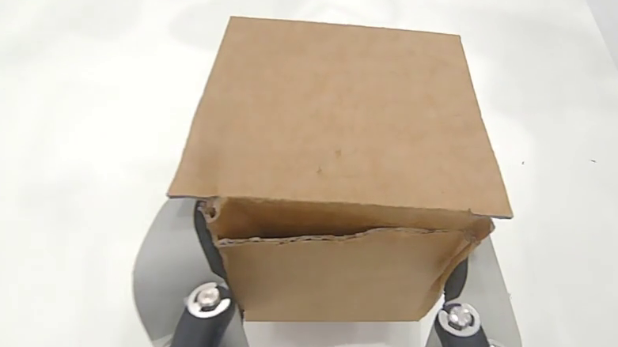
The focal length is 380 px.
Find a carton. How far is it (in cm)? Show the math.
Pixel: (335, 134)
Edges: (179, 164), (505, 188)
Apparent size = √((505 - 179)² + (188 - 164)²) = 327 px
Actual size ≈ 8.1 cm
Depth = focal length × actual size / apparent size = 380 × 8.1 / 327 = 9.4 cm
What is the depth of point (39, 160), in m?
0.210
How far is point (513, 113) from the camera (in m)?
0.265
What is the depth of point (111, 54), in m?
0.252
